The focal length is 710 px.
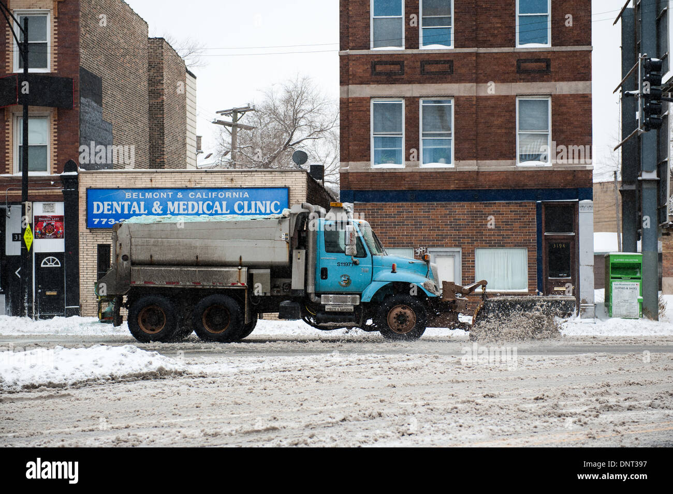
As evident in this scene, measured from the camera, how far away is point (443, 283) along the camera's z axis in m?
15.5

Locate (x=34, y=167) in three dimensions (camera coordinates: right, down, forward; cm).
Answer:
(-998, -262, 2358)

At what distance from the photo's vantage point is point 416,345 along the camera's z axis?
14078 millimetres

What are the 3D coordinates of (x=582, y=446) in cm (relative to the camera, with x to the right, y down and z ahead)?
(198, 160, 574)

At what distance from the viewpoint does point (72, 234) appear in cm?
2281

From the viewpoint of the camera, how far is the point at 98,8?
25281 millimetres

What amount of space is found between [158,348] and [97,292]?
259 centimetres

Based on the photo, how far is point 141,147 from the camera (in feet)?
96.2

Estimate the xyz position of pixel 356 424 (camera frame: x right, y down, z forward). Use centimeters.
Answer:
(19, 166, 667)

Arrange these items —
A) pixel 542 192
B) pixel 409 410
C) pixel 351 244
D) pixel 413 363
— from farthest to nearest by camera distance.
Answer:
1. pixel 542 192
2. pixel 351 244
3. pixel 413 363
4. pixel 409 410

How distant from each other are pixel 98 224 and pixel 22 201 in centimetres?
231

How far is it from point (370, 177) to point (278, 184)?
2.92 metres

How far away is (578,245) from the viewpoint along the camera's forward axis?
22.4 m

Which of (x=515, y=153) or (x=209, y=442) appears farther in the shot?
(x=515, y=153)

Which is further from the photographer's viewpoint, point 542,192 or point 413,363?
point 542,192

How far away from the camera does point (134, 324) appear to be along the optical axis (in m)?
15.5

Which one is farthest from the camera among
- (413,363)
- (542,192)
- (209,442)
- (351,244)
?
(542,192)

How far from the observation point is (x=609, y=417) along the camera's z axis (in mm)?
6965

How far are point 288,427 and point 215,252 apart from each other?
30.0 feet

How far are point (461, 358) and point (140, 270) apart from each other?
744 centimetres

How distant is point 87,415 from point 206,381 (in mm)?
2271

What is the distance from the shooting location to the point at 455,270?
22.7 metres

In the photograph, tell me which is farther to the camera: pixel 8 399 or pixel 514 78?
pixel 514 78
